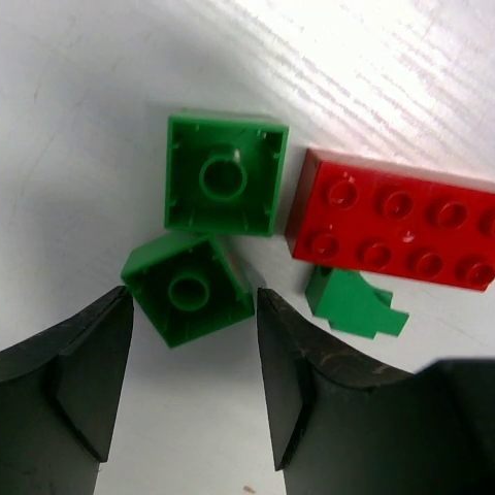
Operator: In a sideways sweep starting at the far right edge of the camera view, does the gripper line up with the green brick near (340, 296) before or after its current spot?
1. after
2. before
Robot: 2
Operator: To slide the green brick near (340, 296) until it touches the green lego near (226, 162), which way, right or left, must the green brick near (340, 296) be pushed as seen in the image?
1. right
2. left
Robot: 2
